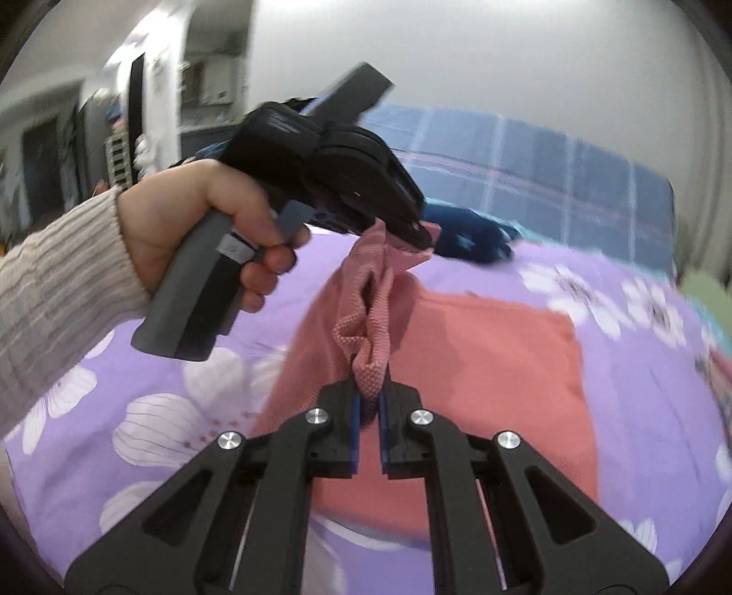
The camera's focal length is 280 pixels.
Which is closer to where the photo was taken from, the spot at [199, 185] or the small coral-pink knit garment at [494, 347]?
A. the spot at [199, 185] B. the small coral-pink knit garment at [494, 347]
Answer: A.
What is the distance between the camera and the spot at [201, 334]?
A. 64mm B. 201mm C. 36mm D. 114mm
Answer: D.
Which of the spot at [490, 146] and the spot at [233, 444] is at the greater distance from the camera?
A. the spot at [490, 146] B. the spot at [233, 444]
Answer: A.
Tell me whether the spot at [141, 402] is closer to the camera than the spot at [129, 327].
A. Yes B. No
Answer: A.
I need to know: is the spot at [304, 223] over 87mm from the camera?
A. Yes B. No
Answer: A.
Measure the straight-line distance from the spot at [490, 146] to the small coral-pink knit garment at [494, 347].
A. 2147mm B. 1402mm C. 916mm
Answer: C.
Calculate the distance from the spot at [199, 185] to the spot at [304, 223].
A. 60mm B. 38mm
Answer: A.
